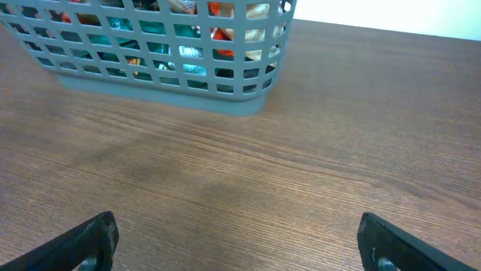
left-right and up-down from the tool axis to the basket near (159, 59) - 91 millimeters left, then 34 millimeters up
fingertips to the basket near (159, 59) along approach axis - 216 millimeters
